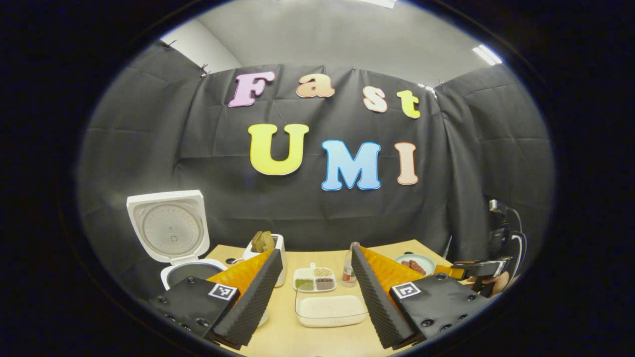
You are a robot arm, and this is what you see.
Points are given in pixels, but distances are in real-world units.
Question: what is distance between the spot at (237,164) and the spot at (318,64)
Answer: 1006 mm.

Question: what is distance between the spot at (206,239) and the spot at (280,232)
Answer: 522 mm.

Question: what is distance between the spot at (197,204) and the spot at (448,145)
Answer: 1371 mm.

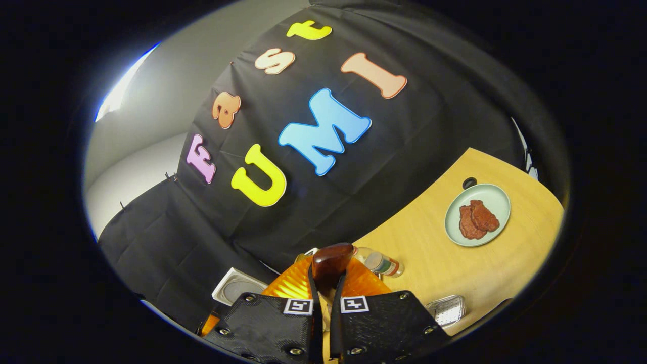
Question: what is distance between the spot at (461,202) and the spot at (233,195)
Answer: 1098 mm.

Question: what is distance between the spot at (291,281) and the spot at (285,90)
Answer: 830 mm.

Question: what is distance between the spot at (260,279) and the spot at (274,136)
Answer: 1096 mm.

